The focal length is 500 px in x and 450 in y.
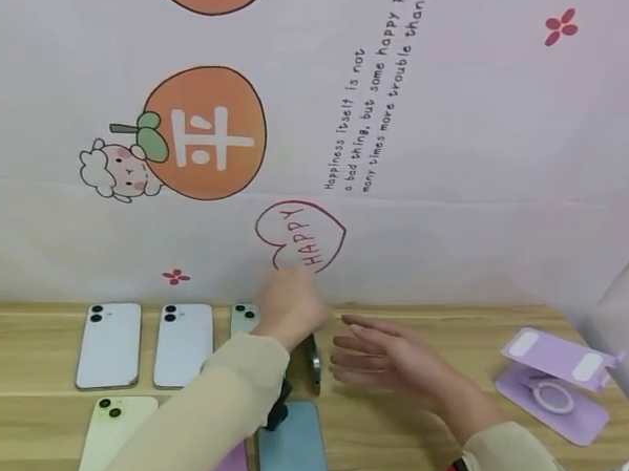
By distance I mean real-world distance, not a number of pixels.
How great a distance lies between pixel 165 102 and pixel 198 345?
328 mm

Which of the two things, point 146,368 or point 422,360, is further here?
point 146,368

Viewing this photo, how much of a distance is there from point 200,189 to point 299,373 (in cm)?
26.1

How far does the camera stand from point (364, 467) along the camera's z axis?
50.9 cm

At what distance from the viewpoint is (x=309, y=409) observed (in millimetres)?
559

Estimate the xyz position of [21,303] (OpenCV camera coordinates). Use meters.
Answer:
(-0.388, 0.100, 0.621)

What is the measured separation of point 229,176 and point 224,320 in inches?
9.32

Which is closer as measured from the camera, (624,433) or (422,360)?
(422,360)

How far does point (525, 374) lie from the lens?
64.5cm

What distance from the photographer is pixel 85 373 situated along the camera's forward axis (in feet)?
1.804

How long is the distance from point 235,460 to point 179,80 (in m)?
0.418

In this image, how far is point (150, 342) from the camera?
1.980ft

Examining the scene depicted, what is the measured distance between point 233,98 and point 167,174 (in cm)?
11.8

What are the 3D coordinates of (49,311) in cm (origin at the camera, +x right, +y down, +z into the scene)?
(-34.7, 11.0, 62.0)

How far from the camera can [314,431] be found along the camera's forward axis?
1.747ft

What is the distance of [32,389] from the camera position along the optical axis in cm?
52.3

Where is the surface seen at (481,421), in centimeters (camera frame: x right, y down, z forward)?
(15.0, 18.8, 45.7)

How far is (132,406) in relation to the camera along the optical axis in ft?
1.709

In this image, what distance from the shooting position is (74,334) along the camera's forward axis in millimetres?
596

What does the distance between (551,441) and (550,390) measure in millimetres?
73
